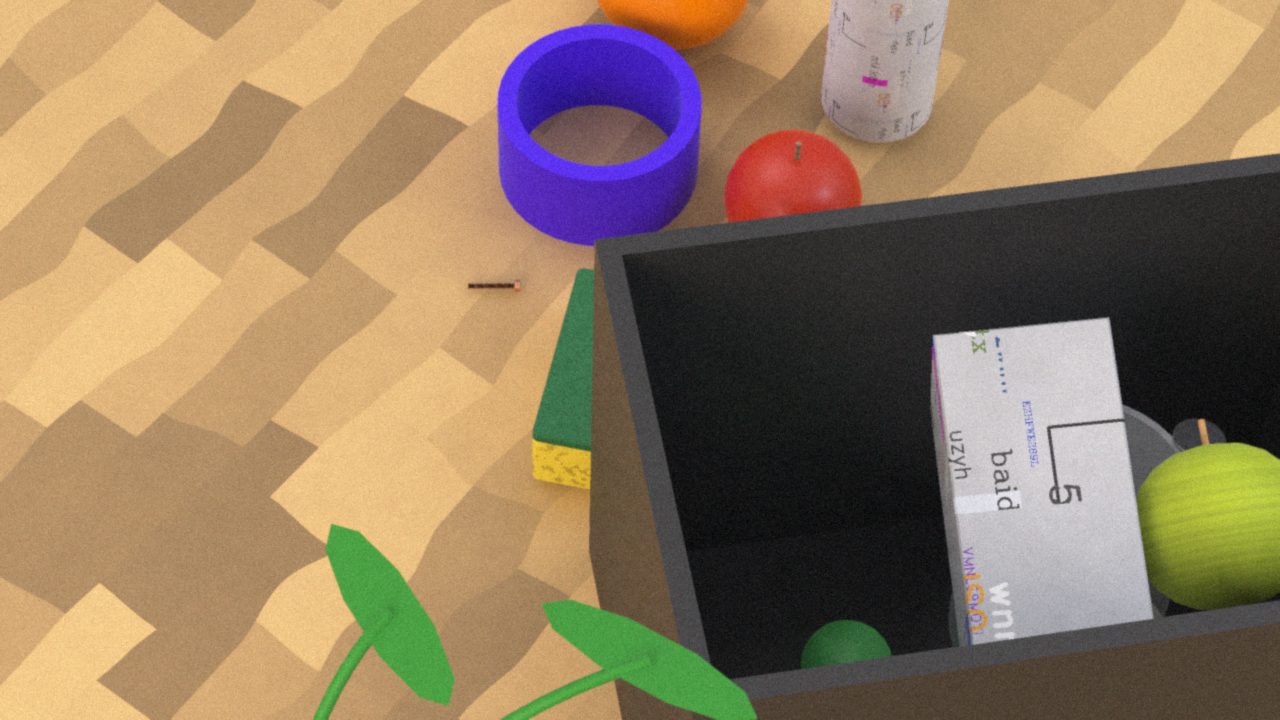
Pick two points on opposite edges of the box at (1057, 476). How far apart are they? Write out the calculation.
Actual size ≈ 7.1 cm
Opposite edges: (941, 491), (1130, 467)
Size in the image = √((1130 − 941)² + (491 − 467)²) = 191 px
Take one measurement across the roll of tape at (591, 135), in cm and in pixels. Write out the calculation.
Actual size ≈ 9.1 cm
Opposite edges: (498, 135), (699, 135)
Size in the image = 699 − 498 = 201 px
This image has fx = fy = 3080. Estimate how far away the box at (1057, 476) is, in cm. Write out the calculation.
Distance = focal length × actual size ÷ size in the image = 3080 × 7.1 ÷ 191 = 114.5 cm
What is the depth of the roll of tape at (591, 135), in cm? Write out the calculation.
Distance = focal length × actual size ÷ size in the image = 3080 × 9.1 ÷ 201 = 139.4 cm
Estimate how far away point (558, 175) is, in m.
1.381
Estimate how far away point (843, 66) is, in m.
1.421
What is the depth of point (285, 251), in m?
1.412
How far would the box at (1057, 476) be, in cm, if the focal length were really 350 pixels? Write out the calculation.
Distance = focal length × actual size ÷ size in the image = 350 × 7.1 ÷ 191 = 13.0 cm
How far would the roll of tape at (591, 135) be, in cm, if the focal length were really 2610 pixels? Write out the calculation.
Distance = focal length × actual size ÷ size in the image = 2610 × 9.1 ÷ 201 = 118.2 cm
